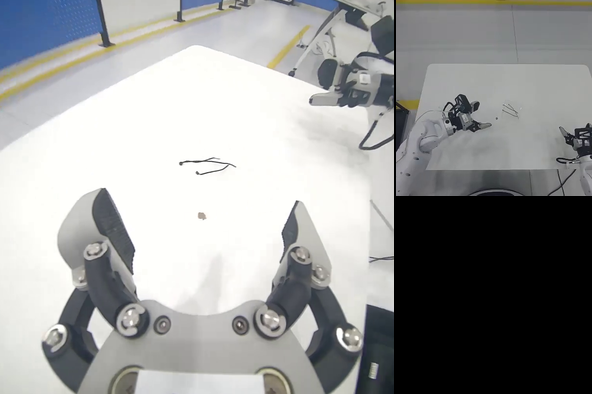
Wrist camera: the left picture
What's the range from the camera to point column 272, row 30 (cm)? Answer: 266.6 cm
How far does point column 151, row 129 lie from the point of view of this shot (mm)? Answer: 359 mm
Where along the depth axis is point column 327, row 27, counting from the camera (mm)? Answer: 1717 mm
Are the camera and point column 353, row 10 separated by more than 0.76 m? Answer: yes
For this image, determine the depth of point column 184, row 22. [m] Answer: 2.533 m
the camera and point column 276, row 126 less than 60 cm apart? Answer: yes
